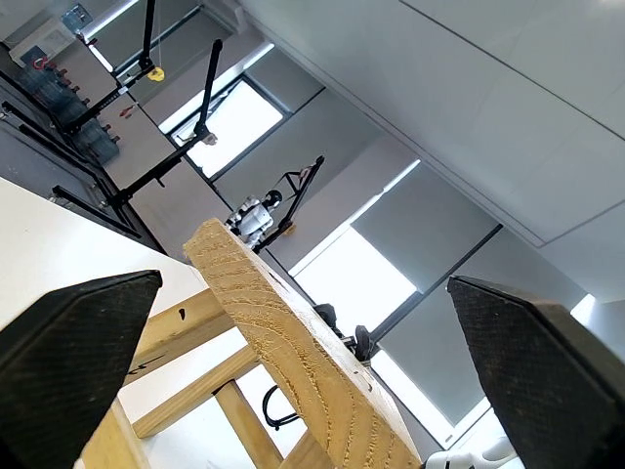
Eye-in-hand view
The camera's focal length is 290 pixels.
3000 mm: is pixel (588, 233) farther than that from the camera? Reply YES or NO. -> NO
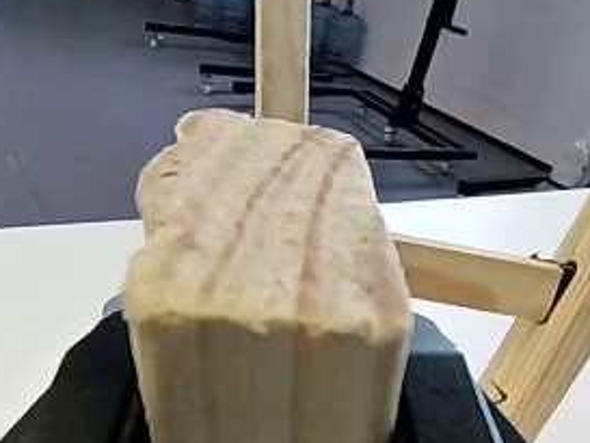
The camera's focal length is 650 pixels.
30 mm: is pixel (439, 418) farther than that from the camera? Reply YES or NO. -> YES
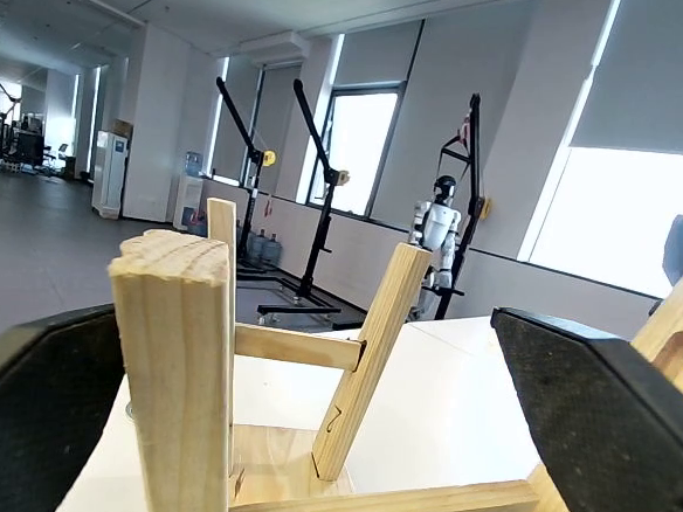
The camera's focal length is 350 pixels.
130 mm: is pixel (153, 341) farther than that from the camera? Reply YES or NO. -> NO
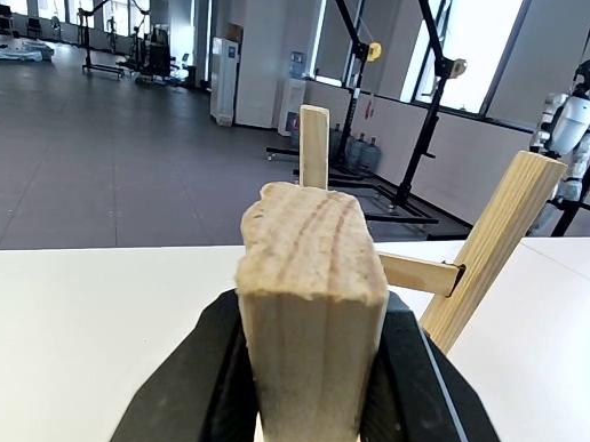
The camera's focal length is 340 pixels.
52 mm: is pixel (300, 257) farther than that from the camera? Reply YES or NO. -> YES
